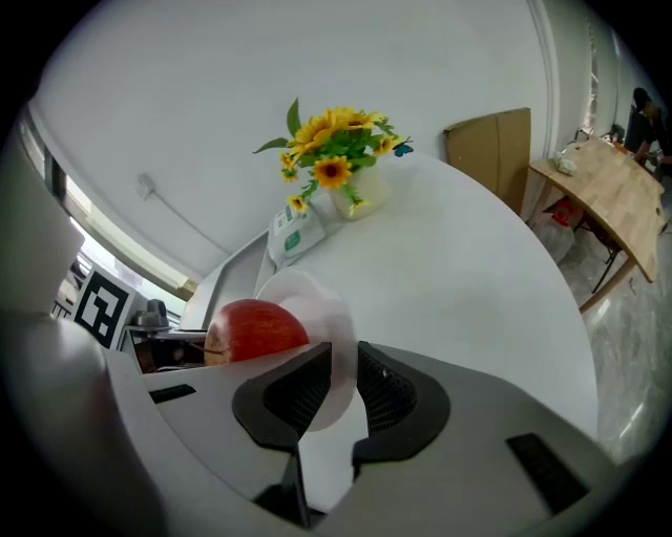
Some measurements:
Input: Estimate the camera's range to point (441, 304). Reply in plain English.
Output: 0.137 m from the camera.
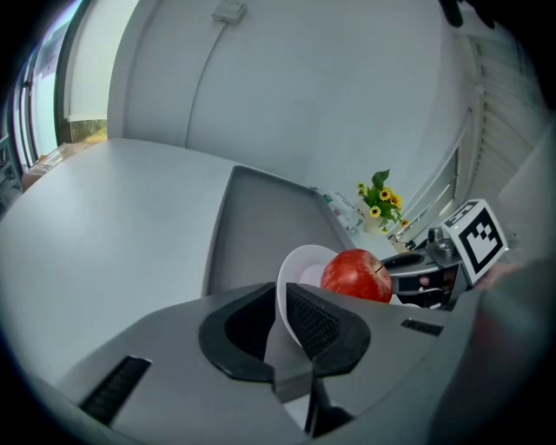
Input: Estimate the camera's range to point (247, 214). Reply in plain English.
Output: 0.205 m from the camera.
